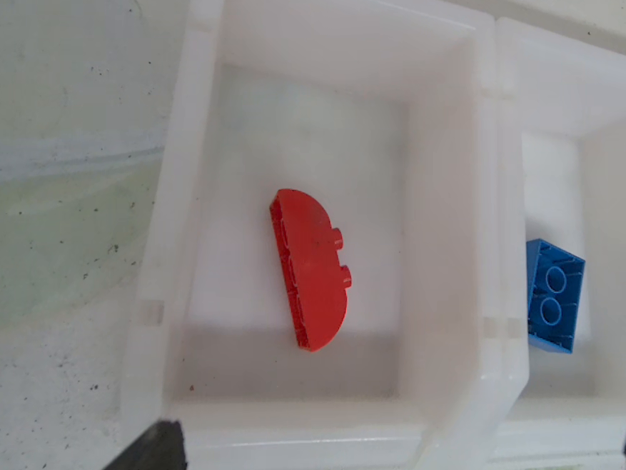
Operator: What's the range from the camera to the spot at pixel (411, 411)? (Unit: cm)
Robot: Approximately 21.5 centimeters.
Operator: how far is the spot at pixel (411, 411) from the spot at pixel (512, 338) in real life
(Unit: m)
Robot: 0.064 meters
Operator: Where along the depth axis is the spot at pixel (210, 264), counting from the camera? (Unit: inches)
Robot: Maybe 9.2 inches.
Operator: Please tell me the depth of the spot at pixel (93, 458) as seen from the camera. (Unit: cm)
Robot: 21.7 centimeters.
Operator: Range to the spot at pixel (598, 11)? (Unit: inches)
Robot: Around 12.0 inches.
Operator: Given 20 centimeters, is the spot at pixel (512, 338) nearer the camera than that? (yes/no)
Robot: yes
